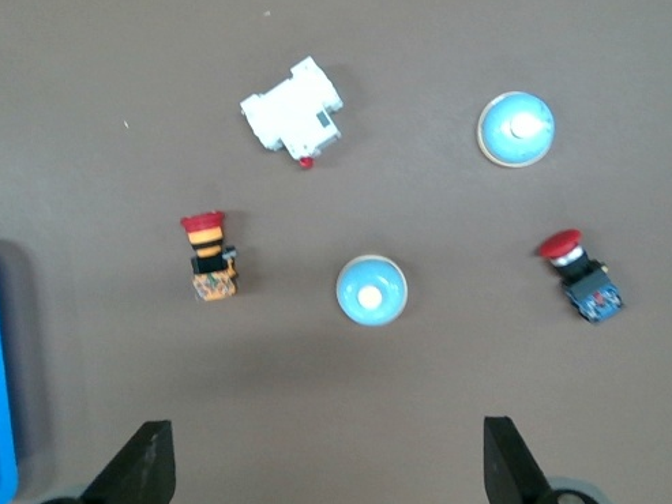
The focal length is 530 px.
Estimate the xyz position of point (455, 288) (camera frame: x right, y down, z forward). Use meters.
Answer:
(0.109, 0.033, 0.477)

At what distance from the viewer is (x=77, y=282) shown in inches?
20.53

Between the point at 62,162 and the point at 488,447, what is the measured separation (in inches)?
19.46

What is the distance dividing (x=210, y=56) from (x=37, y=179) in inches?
8.09

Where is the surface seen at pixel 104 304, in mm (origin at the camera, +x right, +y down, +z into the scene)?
(-223, 50, 521)

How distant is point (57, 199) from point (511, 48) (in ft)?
1.454

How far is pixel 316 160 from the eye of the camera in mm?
480

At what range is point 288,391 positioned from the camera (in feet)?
1.667

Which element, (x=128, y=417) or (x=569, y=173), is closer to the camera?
(x=569, y=173)

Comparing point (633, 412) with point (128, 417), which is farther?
point (128, 417)

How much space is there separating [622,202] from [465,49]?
193 mm

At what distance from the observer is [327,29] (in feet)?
1.524

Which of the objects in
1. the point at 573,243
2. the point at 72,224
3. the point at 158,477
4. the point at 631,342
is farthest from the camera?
the point at 72,224

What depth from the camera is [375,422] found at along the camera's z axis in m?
0.501

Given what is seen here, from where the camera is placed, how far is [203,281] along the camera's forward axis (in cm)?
47.7

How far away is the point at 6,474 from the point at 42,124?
1.093ft

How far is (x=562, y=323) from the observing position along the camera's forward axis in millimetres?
468

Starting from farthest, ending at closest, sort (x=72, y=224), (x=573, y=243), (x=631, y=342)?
(x=72, y=224), (x=631, y=342), (x=573, y=243)

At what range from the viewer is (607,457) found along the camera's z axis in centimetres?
47.6

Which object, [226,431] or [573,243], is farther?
[226,431]

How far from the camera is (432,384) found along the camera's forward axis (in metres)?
0.490

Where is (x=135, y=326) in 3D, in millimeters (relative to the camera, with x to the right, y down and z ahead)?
(-193, 71, 519)

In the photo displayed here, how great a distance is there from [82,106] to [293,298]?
26.8cm
